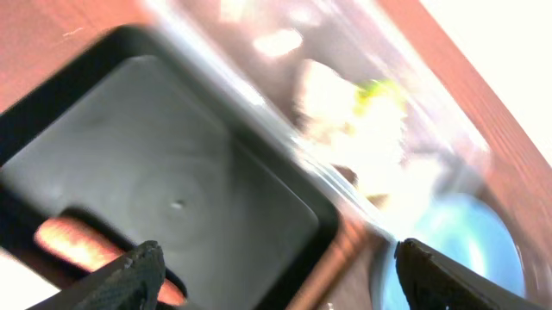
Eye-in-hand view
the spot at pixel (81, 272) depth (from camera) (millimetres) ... 226
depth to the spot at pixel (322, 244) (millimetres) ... 306
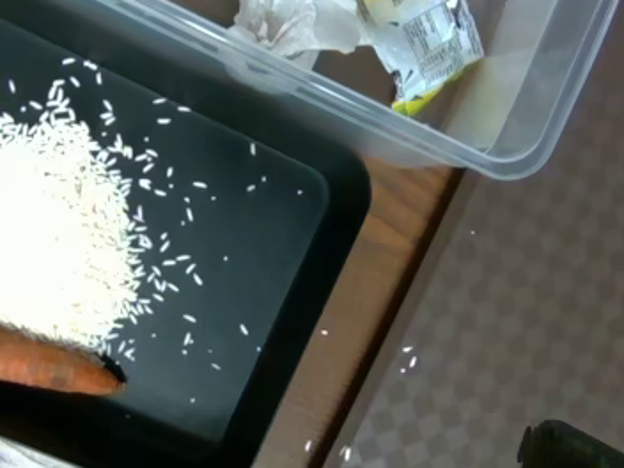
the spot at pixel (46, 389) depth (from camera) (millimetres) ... 279
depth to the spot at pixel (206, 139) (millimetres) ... 299
